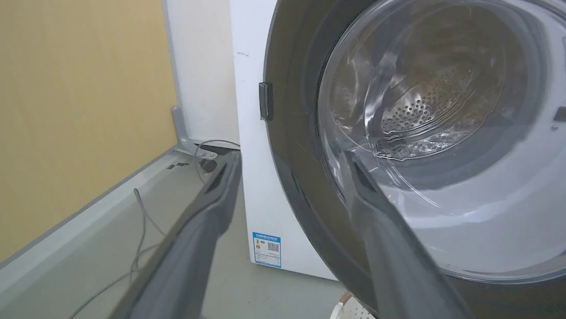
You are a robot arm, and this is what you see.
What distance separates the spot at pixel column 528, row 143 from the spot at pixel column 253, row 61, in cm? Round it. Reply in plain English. From the spot at pixel column 528, row 143 to the spot at pixel column 253, row 61 it is 45 centimeters.
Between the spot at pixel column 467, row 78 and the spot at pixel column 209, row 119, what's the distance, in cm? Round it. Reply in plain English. From the spot at pixel column 467, row 78 to the spot at pixel column 209, row 119 it is 98 centimeters.
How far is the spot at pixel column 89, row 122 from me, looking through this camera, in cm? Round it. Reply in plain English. The spot at pixel column 89, row 122 appears at a camera distance of 75 centimeters.
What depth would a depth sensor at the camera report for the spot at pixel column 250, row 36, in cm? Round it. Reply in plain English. The depth of the spot at pixel column 250, row 36 is 37 centimeters.
